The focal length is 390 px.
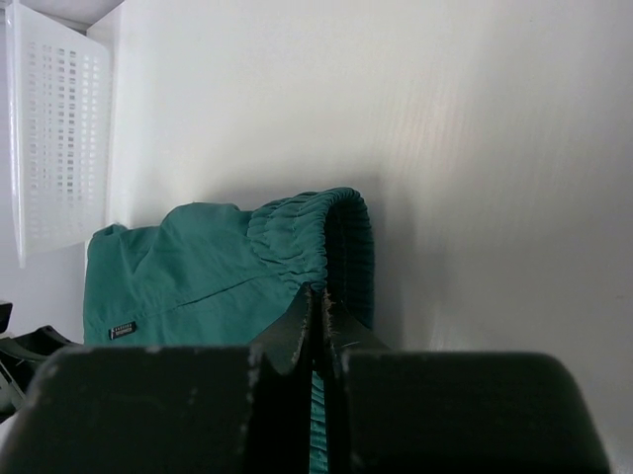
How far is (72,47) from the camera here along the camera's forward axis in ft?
1.621

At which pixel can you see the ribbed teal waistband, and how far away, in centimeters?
(316, 222), 18.2 centimeters

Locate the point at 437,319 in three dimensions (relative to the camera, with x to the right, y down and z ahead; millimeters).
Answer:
(51, 33, 175)

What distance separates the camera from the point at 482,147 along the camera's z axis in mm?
159

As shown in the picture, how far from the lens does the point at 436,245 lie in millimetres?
175

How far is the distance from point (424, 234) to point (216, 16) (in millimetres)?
270

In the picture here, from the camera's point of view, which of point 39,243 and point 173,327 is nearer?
point 173,327

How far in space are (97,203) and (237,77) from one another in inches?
15.58

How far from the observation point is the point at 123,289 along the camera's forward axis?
1.298 ft

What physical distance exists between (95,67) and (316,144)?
45.3 cm

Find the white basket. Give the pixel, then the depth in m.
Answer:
(54, 129), 0.507 m

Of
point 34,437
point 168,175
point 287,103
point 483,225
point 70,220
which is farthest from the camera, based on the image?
point 70,220

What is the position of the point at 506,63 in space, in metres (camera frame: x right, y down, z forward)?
(0.071, -0.071, 0.152)

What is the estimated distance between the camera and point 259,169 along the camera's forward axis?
0.278m

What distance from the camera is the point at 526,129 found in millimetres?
146

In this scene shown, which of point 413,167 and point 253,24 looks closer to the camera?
point 413,167

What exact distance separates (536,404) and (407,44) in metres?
0.186

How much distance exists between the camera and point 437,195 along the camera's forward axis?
174 mm

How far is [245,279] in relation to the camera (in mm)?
275
